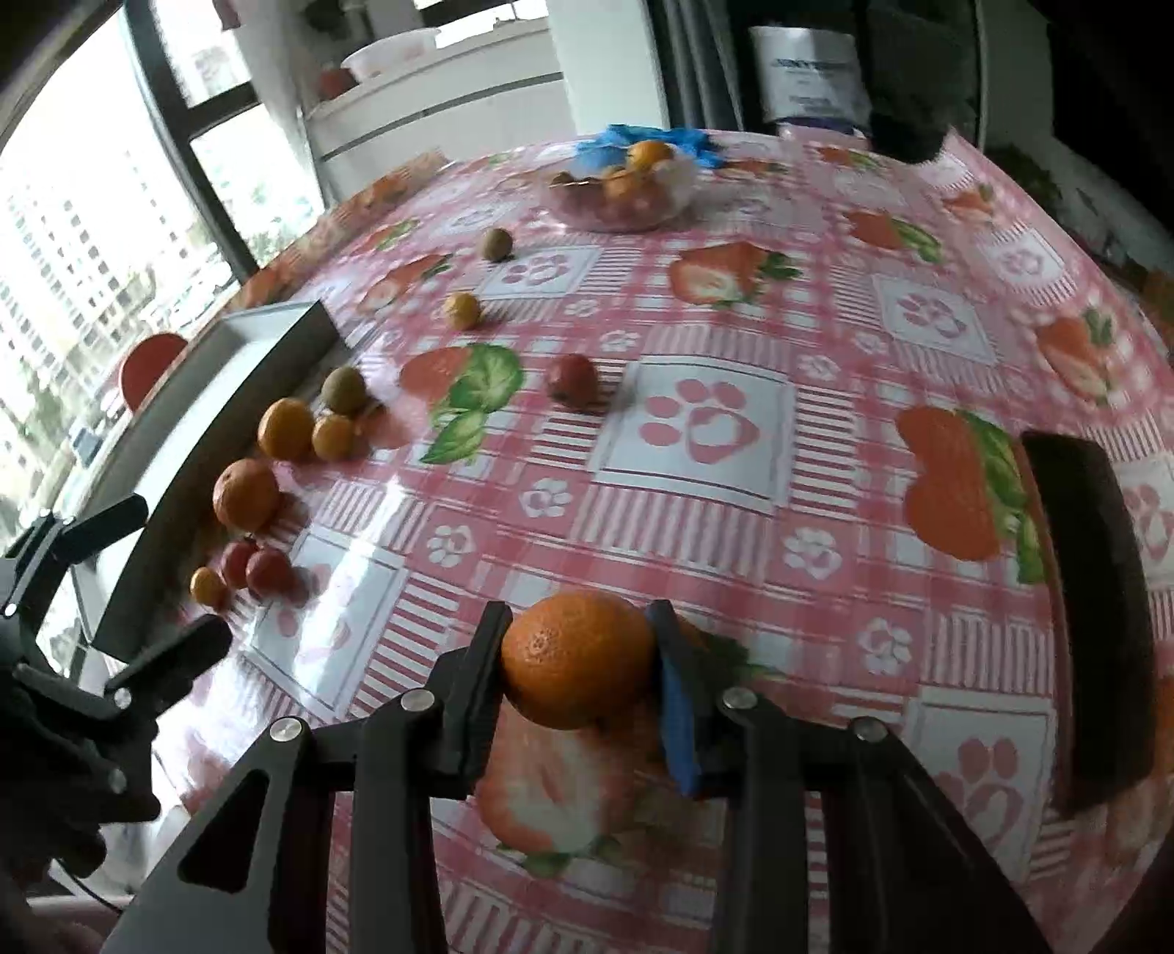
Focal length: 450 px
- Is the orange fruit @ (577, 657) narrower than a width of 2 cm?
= No
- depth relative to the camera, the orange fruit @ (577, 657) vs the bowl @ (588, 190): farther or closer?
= closer
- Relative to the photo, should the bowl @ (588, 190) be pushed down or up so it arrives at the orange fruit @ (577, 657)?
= down
